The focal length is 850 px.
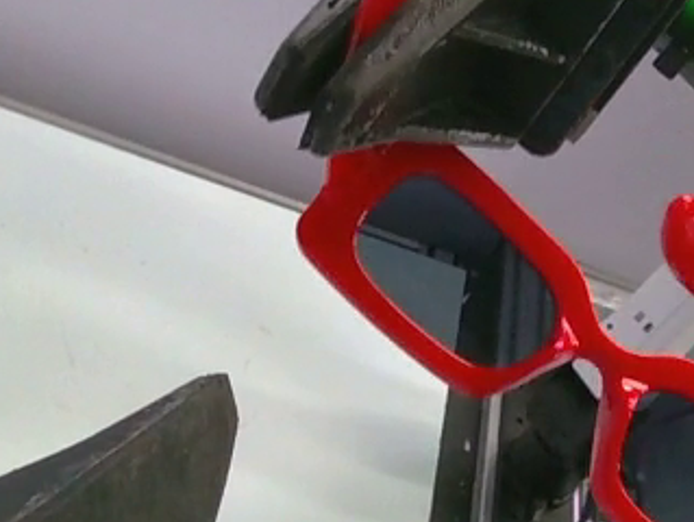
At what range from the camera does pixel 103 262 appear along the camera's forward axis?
0.776 meters

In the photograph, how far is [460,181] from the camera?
0.194 meters

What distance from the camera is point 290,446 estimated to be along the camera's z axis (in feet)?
2.260

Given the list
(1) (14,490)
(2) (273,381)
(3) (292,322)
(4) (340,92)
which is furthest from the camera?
(3) (292,322)

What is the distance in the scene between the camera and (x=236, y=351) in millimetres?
742

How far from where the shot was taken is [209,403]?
0.142 m

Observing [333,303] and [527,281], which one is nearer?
[333,303]

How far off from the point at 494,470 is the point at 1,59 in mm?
657

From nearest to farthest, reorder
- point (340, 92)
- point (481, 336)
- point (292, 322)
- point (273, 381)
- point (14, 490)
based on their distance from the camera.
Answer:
point (14, 490)
point (340, 92)
point (273, 381)
point (292, 322)
point (481, 336)

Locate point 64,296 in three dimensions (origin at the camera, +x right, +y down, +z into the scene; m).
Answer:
(-0.227, 0.030, 0.737)

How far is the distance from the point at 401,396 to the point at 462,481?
0.093 metres

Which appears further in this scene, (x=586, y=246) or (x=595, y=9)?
(x=586, y=246)

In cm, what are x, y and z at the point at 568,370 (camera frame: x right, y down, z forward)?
(16.7, 8.3, 62.3)

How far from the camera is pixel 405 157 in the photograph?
0.190m

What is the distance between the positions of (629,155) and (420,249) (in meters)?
0.245

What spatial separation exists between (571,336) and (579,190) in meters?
0.735

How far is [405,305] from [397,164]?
0.653 m

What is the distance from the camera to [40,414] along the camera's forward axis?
0.655 m

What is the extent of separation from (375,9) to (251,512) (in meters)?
0.549

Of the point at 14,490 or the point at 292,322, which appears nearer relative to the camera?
the point at 14,490

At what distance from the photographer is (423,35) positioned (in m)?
0.147

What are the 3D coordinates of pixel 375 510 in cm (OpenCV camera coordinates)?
(2.3, 19.5, 66.7)

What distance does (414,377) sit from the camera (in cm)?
77.4
